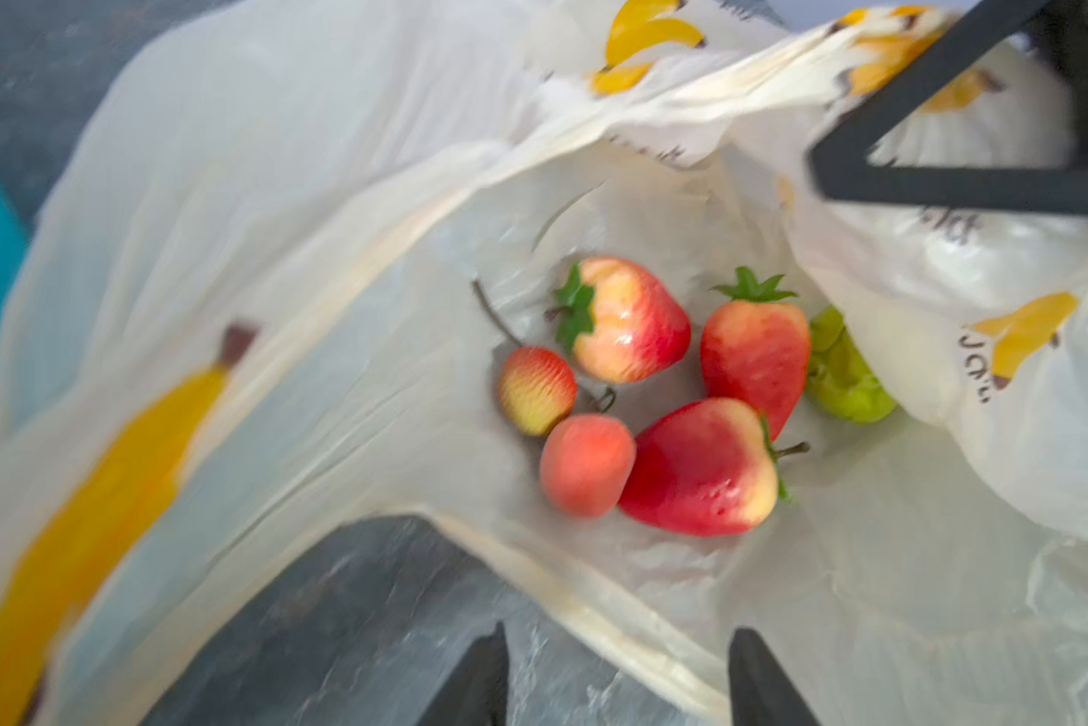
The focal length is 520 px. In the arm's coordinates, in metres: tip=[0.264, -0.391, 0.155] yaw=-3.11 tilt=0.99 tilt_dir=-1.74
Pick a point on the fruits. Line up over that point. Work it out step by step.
Fruits: pixel (745, 363)
Going straight down, the gripper lands at: (501, 669)
Offset right in the picture ~ 0.100 m
Offset up in the picture ~ 0.122 m
Picture right, in the arm's axes = (cos(yaw), sin(yaw)) = (cos(-3.11), sin(-3.11)) = (-1.000, -0.032)
Picture up, in the arm's axes = (-sin(yaw), cos(yaw)) = (0.032, -1.000)
Move = offset right * picture right + offset up * picture up = 0.100 * (-1.000, -0.032) + 0.122 * (0.032, -1.000) = (-0.096, -0.125) m
Target = tip + move = (0.264, -0.391) + (-0.096, -0.125) = (0.168, -0.516) m
Length of the move = sqrt((-0.096)**2 + (-0.125)**2) = 0.158 m
Lined up already (within 0.02 m)? 0.158 >= 0.02, so no
